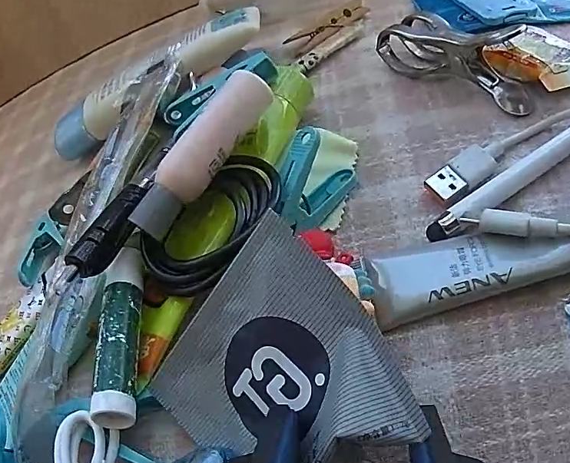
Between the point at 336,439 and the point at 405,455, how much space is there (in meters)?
0.031

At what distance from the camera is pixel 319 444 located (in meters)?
0.103

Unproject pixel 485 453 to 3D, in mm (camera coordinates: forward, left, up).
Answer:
(111, -54, -61)

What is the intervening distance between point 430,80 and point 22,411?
0.229 metres

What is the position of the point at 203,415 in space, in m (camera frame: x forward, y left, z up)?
(0.135, 0.026, -0.055)

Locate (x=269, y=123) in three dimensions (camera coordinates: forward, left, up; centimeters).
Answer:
(19.4, 0.7, 4.5)

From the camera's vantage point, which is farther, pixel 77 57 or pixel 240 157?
pixel 77 57

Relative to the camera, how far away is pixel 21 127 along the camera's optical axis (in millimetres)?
380

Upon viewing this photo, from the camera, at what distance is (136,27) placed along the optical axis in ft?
1.330

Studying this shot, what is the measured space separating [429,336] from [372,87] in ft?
0.446

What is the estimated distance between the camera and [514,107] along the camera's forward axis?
0.606 ft

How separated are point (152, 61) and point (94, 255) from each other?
13.0 centimetres

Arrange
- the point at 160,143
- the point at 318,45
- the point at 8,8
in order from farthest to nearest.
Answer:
the point at 8,8 → the point at 318,45 → the point at 160,143

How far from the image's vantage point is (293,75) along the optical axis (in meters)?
0.209

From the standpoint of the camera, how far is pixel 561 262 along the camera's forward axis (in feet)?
0.420

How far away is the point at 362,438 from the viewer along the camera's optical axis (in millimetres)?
99

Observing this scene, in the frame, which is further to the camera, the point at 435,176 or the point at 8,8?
the point at 8,8

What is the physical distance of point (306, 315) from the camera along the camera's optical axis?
0.116 m

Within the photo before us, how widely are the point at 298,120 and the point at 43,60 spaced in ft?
1.179

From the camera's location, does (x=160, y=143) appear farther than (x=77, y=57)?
No

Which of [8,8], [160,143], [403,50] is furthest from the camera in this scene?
[8,8]

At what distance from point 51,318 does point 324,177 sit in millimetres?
123

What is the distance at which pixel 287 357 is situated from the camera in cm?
11.5
